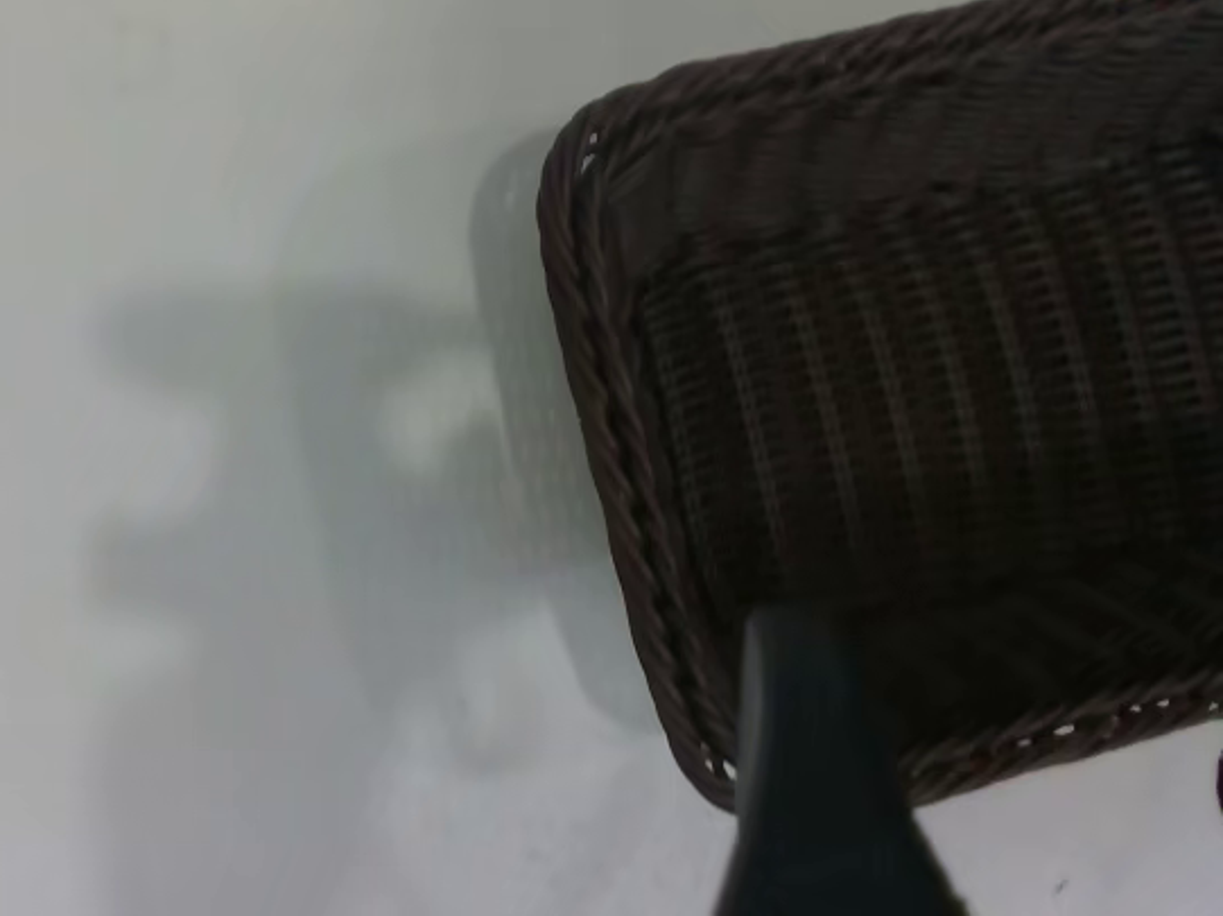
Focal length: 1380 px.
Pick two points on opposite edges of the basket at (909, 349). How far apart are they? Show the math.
Actual size ≈ 19.5 cm
Edge pixels: (864, 28), (1031, 767)
Apparent size = sqrt((1031 - 864)^2 + (767 - 28)^2) = 758 px
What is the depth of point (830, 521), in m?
0.445
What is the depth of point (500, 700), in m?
0.449
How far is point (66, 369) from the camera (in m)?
0.435
